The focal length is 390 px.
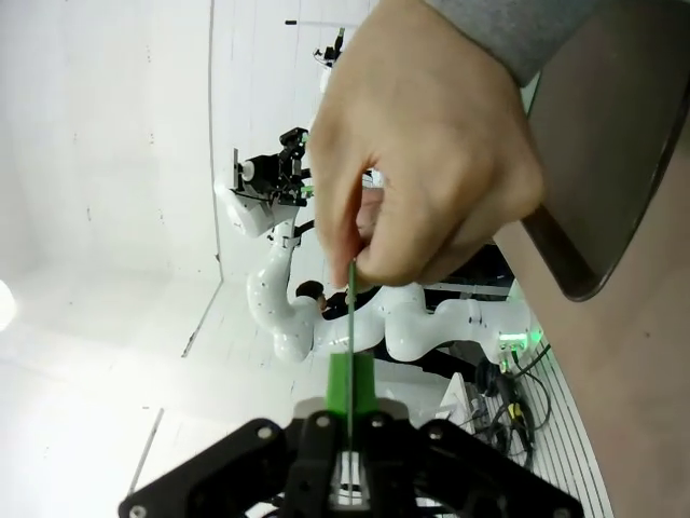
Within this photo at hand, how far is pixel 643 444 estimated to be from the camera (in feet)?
1.122

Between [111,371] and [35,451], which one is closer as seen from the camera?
[35,451]

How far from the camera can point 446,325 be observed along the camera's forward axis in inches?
36.80

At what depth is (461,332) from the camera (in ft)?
3.110

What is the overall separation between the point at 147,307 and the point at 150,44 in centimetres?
248.2

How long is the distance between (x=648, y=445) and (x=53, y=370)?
382.4cm

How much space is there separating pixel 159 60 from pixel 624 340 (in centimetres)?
346.8

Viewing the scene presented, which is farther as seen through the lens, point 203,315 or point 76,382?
point 203,315

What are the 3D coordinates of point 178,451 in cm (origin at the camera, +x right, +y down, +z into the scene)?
(-119.7, 132.4, 238.8)

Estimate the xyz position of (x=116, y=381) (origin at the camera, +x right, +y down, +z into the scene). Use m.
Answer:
(-1.907, 0.952, 2.751)

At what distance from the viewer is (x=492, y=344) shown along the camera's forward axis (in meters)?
0.962

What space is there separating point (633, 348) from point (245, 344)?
3.259 m

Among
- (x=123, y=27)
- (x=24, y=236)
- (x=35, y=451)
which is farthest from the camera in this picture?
(x=24, y=236)

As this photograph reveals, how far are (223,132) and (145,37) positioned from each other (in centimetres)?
113.5

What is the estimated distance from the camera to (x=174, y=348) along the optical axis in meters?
3.170

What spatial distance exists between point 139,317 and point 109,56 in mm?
2484

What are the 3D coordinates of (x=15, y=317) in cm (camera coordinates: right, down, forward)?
(-351.1, 53.4, 301.5)

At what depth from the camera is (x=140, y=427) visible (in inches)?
97.12

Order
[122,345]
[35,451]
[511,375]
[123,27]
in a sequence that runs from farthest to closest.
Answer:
[122,345] → [123,27] → [35,451] → [511,375]

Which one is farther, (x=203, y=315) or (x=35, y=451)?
(x=203, y=315)

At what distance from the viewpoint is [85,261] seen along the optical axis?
3.873m

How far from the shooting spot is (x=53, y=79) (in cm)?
264.0

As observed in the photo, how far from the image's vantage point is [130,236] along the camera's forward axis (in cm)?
368.2
